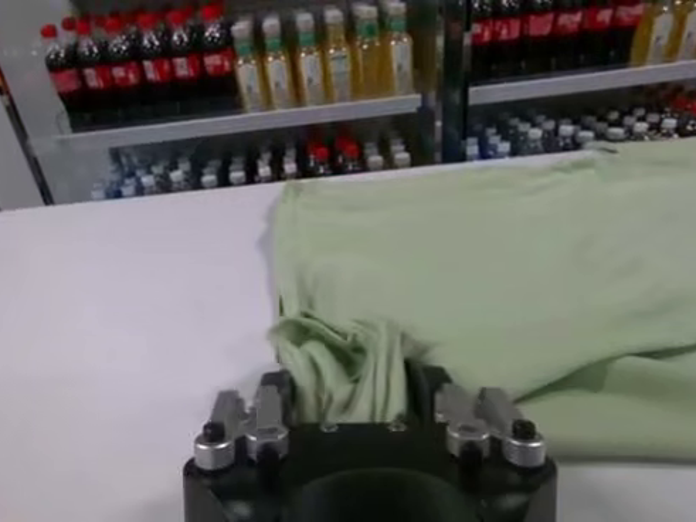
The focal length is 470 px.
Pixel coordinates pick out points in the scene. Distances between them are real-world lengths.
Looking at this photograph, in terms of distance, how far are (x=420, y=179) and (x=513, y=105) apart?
1.11 meters

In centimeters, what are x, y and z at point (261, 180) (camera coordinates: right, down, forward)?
(-22.6, -20.8, 120.8)

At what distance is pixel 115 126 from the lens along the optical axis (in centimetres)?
110.9

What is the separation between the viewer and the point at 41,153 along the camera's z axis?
3.499 feet

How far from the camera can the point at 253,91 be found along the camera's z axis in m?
1.10

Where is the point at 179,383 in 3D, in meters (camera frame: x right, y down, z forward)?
(-0.095, 0.069, 0.258)

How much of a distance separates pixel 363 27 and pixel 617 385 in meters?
1.04

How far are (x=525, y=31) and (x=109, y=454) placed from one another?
1.22 meters

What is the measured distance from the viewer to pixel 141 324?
0.30 m

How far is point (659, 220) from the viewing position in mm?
371

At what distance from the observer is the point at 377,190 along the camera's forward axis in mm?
431

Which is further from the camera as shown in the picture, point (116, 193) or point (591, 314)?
point (116, 193)

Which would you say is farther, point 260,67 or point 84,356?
point 260,67

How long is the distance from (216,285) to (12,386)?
0.449ft

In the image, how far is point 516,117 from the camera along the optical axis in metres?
1.38

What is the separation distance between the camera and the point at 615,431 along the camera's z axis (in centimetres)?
22.0

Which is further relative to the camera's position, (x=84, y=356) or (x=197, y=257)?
(x=197, y=257)

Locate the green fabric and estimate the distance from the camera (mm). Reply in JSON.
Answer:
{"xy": [553, 268], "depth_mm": 327}
